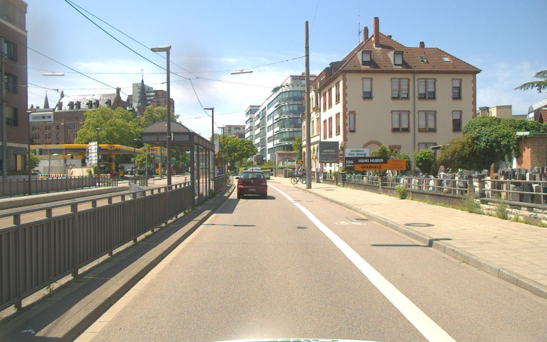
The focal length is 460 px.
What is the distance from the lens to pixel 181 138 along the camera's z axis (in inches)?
640

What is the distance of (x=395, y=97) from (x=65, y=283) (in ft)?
155

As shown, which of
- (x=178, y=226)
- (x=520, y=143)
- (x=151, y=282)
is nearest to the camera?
(x=151, y=282)

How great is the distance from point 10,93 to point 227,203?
3252 cm

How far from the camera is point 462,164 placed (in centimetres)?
3779

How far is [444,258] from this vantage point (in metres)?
8.33

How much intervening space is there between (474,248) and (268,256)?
386 centimetres

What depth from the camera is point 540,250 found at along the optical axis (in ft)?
27.0

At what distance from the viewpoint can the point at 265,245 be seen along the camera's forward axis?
956 centimetres

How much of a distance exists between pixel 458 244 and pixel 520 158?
26.5 metres

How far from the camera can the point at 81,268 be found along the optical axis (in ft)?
20.2

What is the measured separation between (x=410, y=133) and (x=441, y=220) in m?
38.2

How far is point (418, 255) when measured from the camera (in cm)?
857

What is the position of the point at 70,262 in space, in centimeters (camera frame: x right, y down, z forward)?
(-261, 112, 579)

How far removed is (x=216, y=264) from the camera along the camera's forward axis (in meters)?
7.64

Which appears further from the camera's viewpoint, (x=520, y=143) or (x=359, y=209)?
(x=520, y=143)

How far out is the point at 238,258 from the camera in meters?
8.09

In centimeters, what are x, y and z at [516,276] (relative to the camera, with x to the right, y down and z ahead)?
(336, 145, 647)

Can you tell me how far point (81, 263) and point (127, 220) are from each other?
2122mm

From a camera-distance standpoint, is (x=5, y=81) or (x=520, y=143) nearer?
(x=520, y=143)

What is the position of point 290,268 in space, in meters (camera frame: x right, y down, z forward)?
(0.19, 1.52, 7.33)

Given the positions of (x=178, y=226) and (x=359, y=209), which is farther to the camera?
(x=359, y=209)

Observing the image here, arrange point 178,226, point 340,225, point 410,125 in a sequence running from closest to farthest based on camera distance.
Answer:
point 178,226
point 340,225
point 410,125
